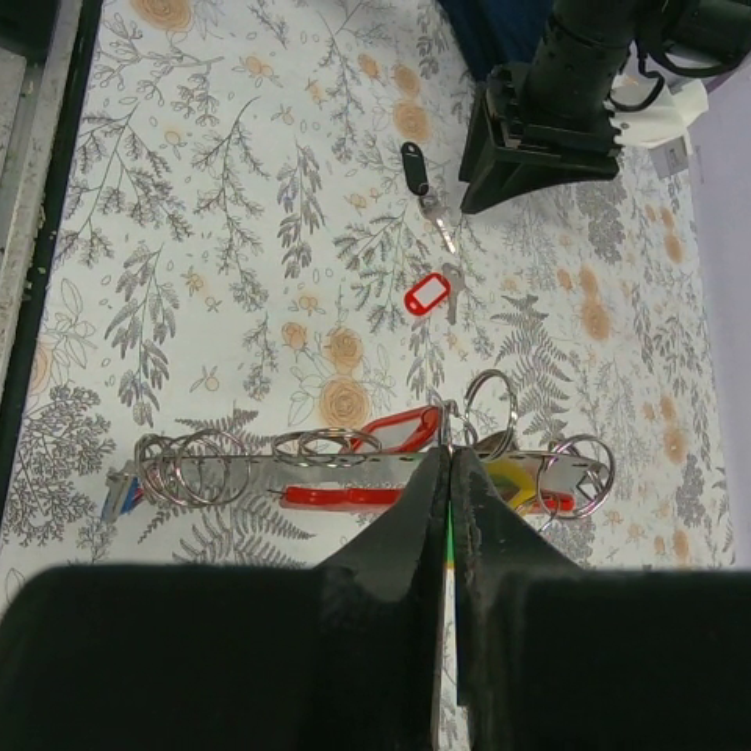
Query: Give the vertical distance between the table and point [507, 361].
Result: 0.0cm
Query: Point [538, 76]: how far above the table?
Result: 14.2cm
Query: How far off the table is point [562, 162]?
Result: 12.4cm
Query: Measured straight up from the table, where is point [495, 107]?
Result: 11.1cm
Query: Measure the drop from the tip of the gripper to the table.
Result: 25.2cm
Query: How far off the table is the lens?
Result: 36.8cm
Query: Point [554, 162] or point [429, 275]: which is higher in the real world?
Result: point [554, 162]
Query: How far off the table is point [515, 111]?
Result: 12.1cm
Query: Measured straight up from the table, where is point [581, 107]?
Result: 15.2cm
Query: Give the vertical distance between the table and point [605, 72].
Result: 17.7cm
